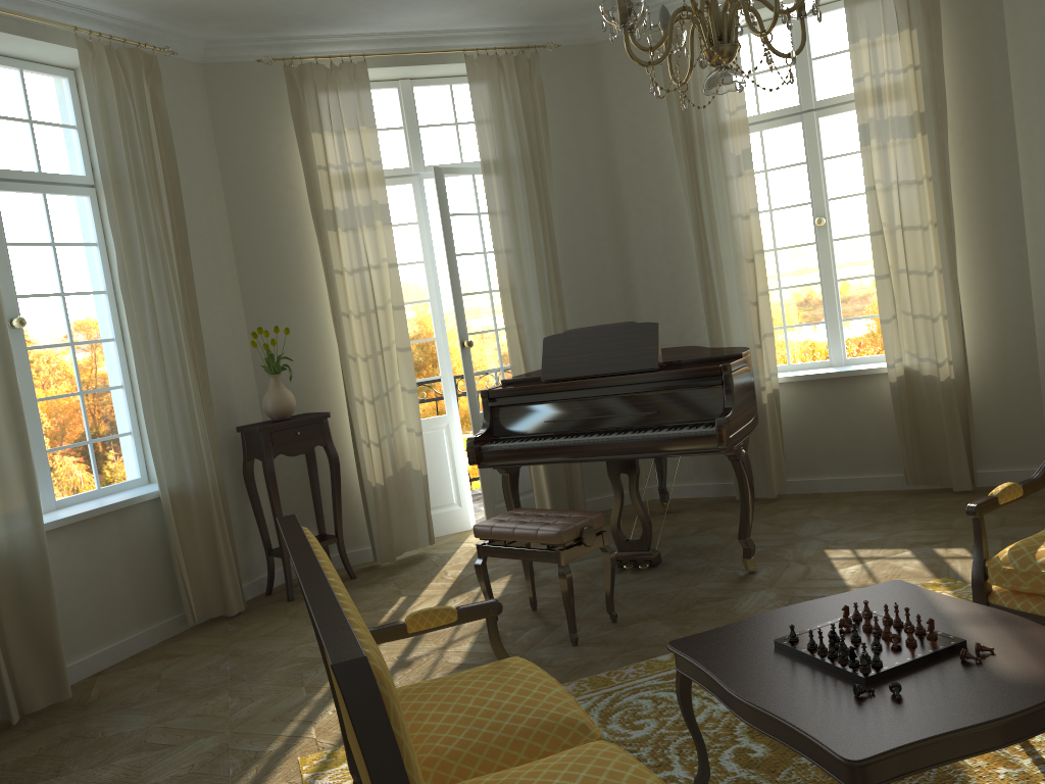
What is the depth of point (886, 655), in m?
2.534
